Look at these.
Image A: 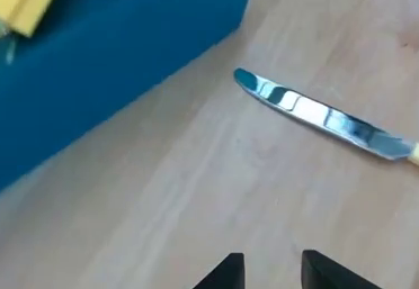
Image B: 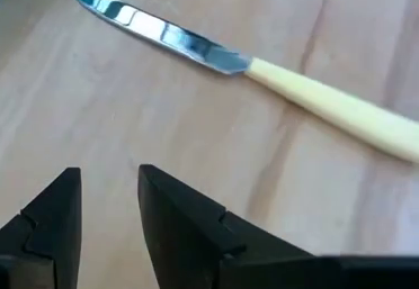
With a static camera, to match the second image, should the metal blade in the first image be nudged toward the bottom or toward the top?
toward the top
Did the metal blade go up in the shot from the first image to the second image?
yes
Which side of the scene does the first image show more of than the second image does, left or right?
left
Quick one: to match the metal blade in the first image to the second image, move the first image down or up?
up
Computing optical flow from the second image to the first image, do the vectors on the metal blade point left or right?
right
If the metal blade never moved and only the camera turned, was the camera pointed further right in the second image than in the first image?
yes
